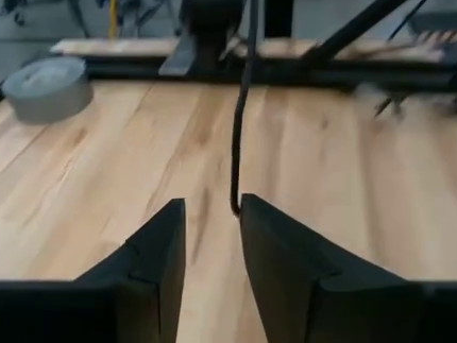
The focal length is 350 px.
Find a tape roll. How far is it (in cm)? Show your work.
Position in the image: (46, 89)
Opposite edges: (10, 101), (87, 79)
Apparent size = √((87 - 10)² + (101 - 79)²) = 80 px
Actual size ≈ 12.6 cm
Distance from the camera = focal length · actual size / apparent size = 350 · 12.6 / 80 = 55.1 cm
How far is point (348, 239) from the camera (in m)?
0.33
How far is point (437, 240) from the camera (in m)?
0.32
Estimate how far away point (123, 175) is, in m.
0.44
